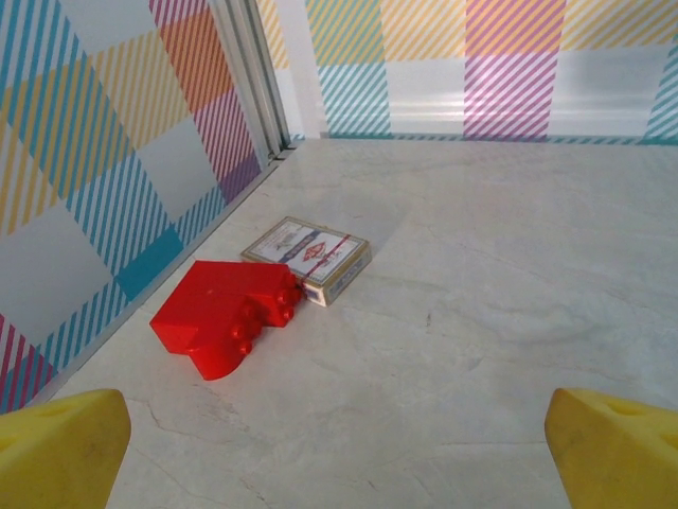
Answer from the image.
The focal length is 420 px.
**Suppose the fingers open to 12 cm. Is the red heart-shaped block at (222, 319) too wide to slip between them?
A. Yes
B. No**
B

**which way should the red heart-shaped block at (222, 319) move sideways to be horizontally centered in the image? pick one please.
A. right
B. left**
A

**i want the card pack at (309, 255) where the red heart-shaped block at (222, 319) is. how far left/right, up/down and forward/back in camera terms?
A. 5.1 cm left / 4.0 cm up / 5.5 cm back
B. 5.1 cm left / 4.0 cm down / 5.5 cm back
C. 5.1 cm right / 4.0 cm up / 5.5 cm back
D. 5.1 cm right / 4.0 cm down / 5.5 cm back**
B

